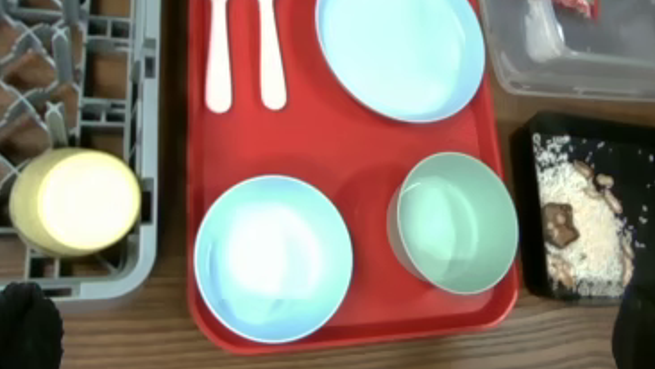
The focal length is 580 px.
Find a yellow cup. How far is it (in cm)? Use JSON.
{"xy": [76, 194], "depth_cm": 33.0}
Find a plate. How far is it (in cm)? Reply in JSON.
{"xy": [398, 24], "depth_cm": 58.3}
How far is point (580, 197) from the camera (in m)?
0.597
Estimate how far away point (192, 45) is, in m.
0.485
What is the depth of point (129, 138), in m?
0.443
